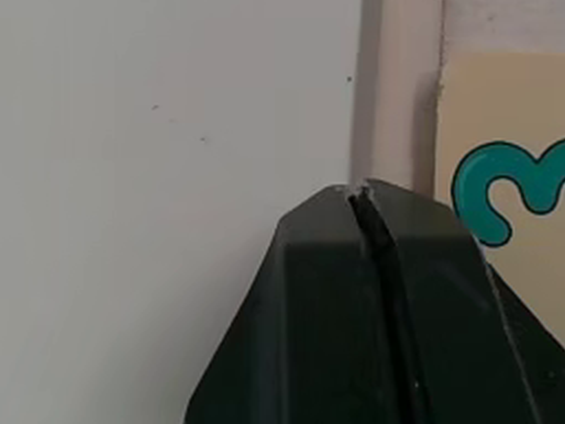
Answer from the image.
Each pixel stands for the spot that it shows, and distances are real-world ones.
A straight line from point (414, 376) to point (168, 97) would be 6.0 cm long.
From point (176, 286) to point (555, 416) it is 5.4 cm.
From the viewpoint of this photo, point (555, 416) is 6.6 cm away.
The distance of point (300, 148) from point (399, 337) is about 4.4 cm.
